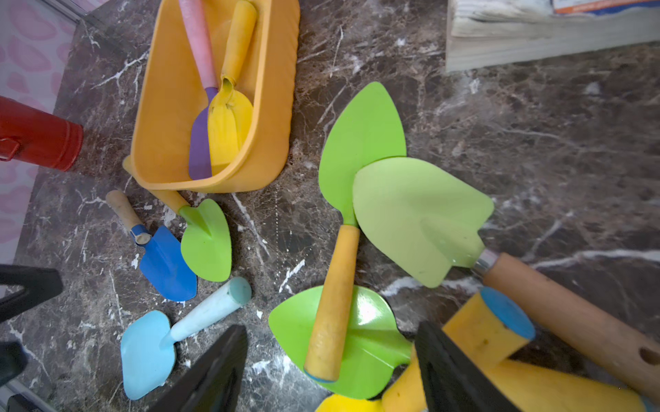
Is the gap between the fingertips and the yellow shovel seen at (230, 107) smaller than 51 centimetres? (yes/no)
Yes.

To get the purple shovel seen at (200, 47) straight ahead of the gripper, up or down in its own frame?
Up.

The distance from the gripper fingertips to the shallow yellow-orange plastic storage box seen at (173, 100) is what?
12 inches.

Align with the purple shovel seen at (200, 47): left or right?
Left.

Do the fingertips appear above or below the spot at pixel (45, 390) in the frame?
Above.

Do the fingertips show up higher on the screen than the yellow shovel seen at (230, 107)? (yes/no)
No.

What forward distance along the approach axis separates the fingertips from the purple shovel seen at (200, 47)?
10 inches.

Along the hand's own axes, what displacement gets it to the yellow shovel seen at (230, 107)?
4 inches to the left / 3 inches up / 8 inches forward.

